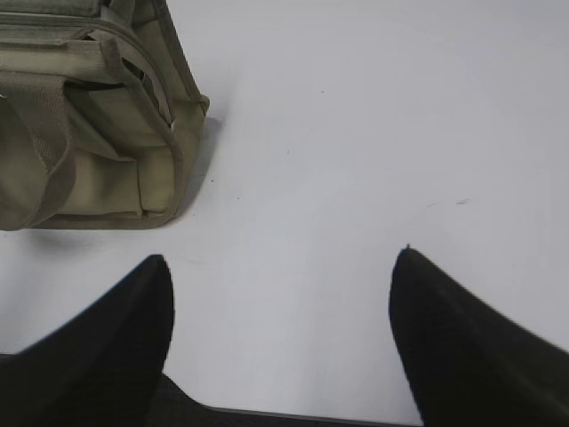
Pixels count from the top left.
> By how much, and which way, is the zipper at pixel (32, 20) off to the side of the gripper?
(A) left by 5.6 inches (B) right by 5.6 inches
(A) left by 5.6 inches
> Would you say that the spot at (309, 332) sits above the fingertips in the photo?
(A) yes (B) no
(B) no
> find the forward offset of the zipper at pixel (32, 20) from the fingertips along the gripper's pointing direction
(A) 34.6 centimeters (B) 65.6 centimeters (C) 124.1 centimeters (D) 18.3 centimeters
(D) 18.3 centimeters
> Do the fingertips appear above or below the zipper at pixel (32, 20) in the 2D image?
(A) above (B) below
(B) below
